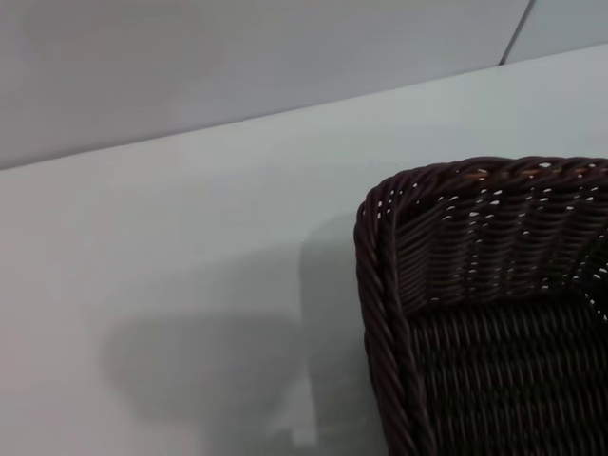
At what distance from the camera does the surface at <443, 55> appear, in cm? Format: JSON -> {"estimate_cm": 48.2}
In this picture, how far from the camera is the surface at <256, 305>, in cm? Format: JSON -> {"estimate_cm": 39.6}
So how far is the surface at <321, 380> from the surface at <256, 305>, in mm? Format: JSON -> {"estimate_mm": 66}
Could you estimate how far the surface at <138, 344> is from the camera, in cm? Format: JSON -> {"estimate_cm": 38.5}
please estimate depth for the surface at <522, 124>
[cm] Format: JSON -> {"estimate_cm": 50.0}
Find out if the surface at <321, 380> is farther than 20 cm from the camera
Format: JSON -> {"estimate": true}
